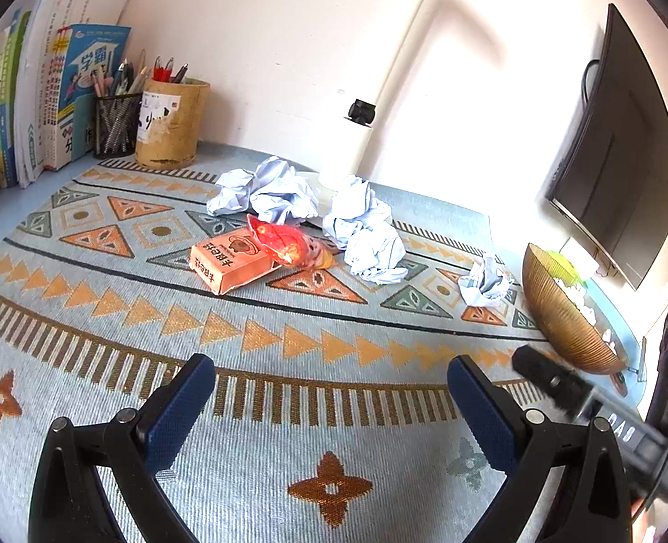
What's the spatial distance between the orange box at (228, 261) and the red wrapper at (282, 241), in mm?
41 millimeters
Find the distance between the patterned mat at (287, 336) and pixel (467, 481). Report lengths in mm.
159 millimeters
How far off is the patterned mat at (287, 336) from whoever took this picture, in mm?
180 millimeters
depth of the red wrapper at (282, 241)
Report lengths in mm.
188 millimeters
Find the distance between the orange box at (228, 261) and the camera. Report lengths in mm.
186 millimeters
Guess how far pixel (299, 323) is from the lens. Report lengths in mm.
193 millimeters
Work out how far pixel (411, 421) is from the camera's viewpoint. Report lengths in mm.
157 millimeters
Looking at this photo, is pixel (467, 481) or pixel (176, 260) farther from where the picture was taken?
Pixel (176, 260)
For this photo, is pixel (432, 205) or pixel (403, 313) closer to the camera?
Pixel (403, 313)
